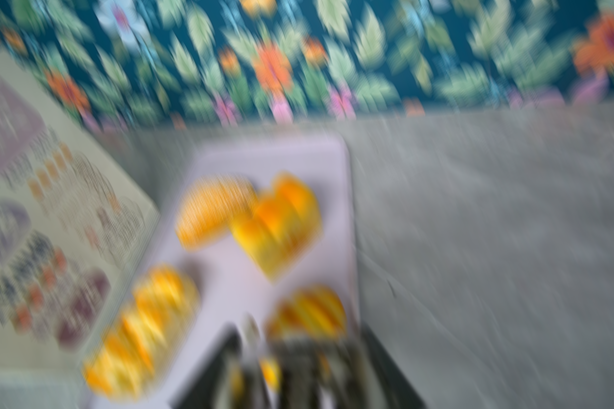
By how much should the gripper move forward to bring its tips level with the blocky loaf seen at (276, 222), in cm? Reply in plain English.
In the gripper's forward direction, the gap from the tips to the blocky loaf seen at (276, 222) measures 14.3 centimeters.
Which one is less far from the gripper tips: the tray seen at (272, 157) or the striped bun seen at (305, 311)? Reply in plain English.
Given the tray seen at (272, 157) and the striped bun seen at (305, 311), the closer one to the gripper is the striped bun.
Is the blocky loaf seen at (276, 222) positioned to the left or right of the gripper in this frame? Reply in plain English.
The lateral correction needed for the blocky loaf seen at (276, 222) is to the left.
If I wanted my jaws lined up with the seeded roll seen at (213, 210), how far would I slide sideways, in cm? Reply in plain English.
Compared with the fingertips, the seeded roll seen at (213, 210) sits off to the side by 10.0 centimeters to the left.
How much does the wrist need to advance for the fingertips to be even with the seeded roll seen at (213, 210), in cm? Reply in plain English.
The remaining forward travel before the fingers are even with the seeded roll seen at (213, 210) is 19.9 centimeters.
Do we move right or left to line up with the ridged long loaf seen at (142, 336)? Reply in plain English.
Relative to the end effector, the ridged long loaf seen at (142, 336) falls on the left.
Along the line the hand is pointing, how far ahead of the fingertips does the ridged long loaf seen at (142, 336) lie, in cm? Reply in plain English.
To be level with the ridged long loaf seen at (142, 336), the gripper must still advance 8.5 centimeters.
